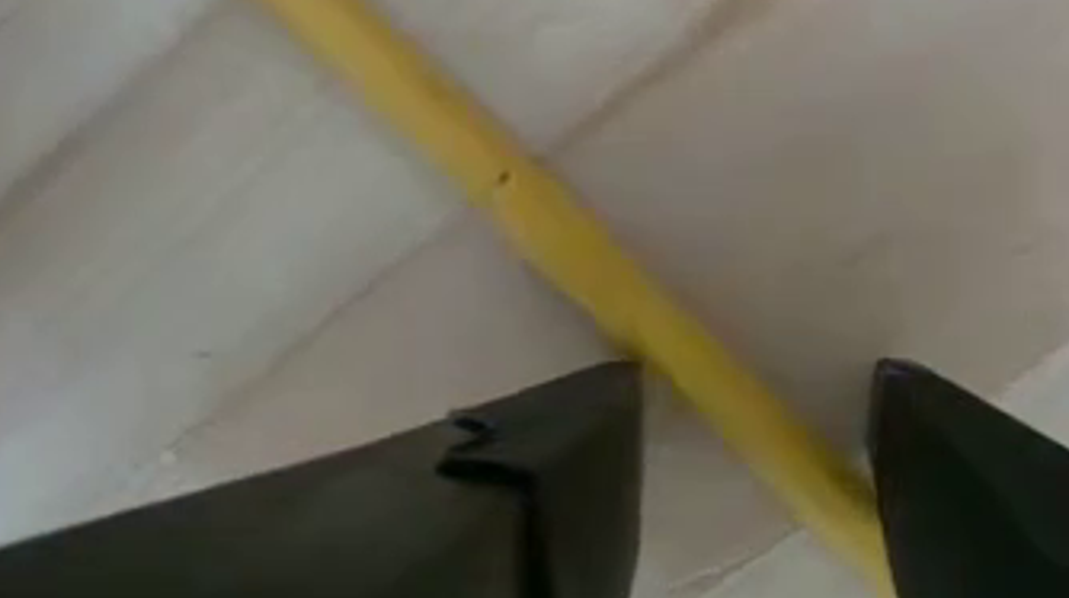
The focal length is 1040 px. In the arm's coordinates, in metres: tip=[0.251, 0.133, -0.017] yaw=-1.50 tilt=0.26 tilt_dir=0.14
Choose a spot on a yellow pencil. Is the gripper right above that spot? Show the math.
Yellow pencil: at (510, 206)
Where the gripper would land: (725, 411)
Error right in the picture ~ -0.022 m
Error up in the picture ~ 0.022 m
Picture right, in the arm's axes = (cos(yaw), sin(yaw)) = (cos(-1.50), sin(-1.50)) = (0.071, -0.997)
Picture up, in the arm's axes = (-sin(yaw), cos(yaw)) = (0.997, 0.071)
Move = error right * picture right + error up * picture up = -0.022 * (0.071, -0.997) + 0.022 * (0.997, 0.071) = (0.020, 0.023) m
New position = tip + move = (0.251, 0.133) + (0.020, 0.023) = (0.271, 0.156) m
Length of the move = sqrt(0.020**2 + 0.023**2) = 0.030 m
Lined up (within 0.02 m)? 0.030 >= 0.02, so no
